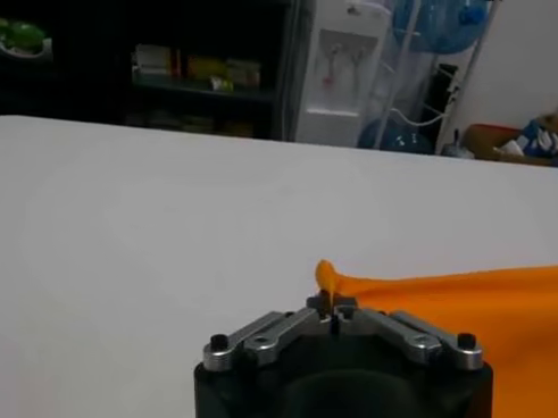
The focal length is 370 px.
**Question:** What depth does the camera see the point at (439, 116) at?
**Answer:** Roughly 165.7 cm

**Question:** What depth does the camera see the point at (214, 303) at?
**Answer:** Roughly 27.4 cm

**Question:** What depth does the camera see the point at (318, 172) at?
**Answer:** Roughly 45.2 cm

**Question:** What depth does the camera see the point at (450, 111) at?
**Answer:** Roughly 166.1 cm

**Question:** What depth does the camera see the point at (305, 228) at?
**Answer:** Roughly 35.9 cm

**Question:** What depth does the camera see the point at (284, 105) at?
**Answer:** Roughly 164.1 cm

